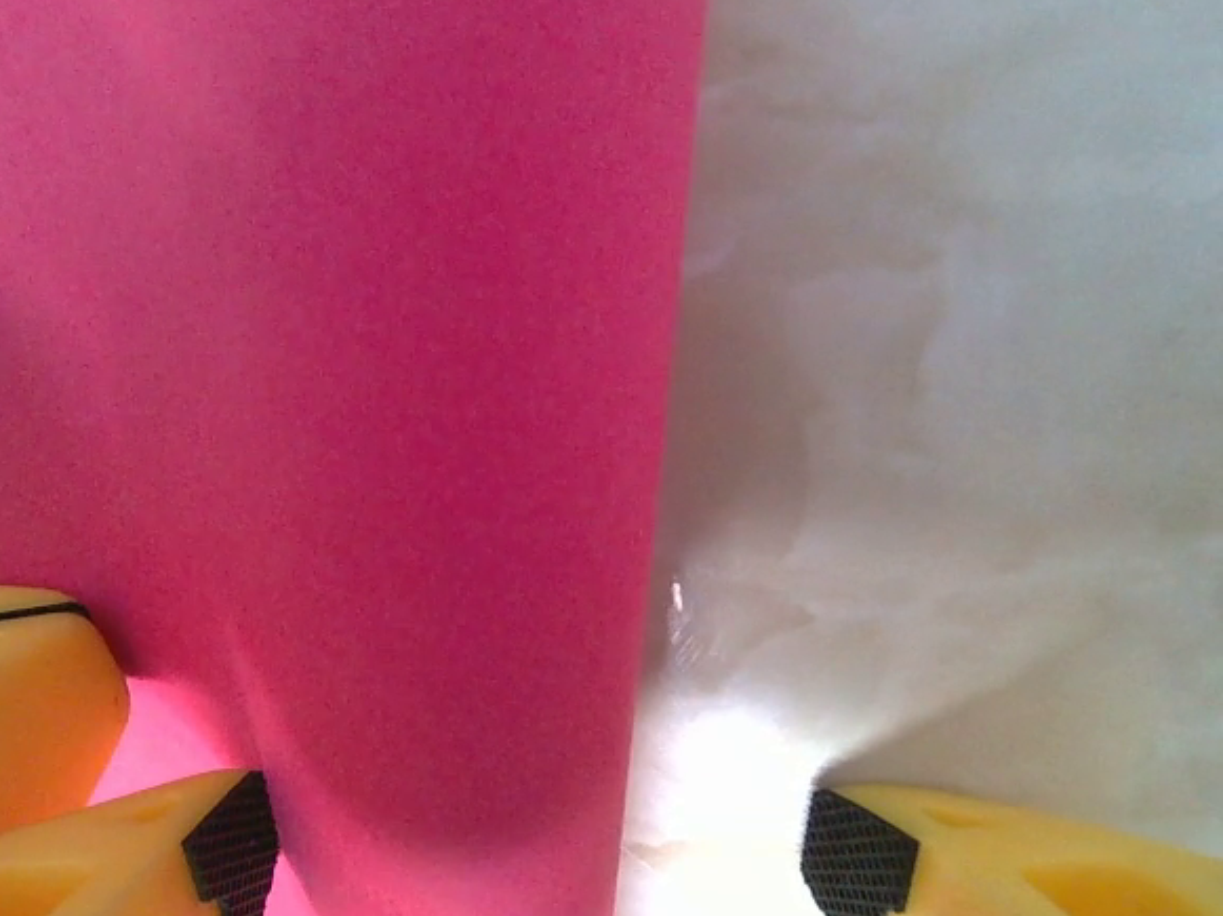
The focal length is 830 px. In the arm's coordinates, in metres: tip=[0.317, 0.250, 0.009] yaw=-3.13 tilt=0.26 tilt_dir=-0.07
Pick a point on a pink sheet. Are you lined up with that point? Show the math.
Pink sheet: pixel (289, 274)
Spot straight below the gripper: (555, 806)
Error right in the picture ~ -0.025 m
Error up in the picture ~ 0.057 m
Picture right, in the arm's axes = (cos(yaw), sin(yaw)) = (cos(-3.13), sin(-3.13)) = (-1.000, -0.012)
Picture up, in the arm's axes = (-sin(yaw), cos(yaw)) = (0.012, -1.000)
Move = error right * picture right + error up * picture up = -0.025 * (-1.000, -0.012) + 0.057 * (0.012, -1.000) = (0.026, -0.057) m
Target = tip + move = (0.317, 0.250) + (0.026, -0.057) = (0.343, 0.193) m
Distance to move = sqrt(0.026**2 + (-0.057)**2) = 0.063 m
Lined up (within 0.02 m)? 0.063 >= 0.02, so no
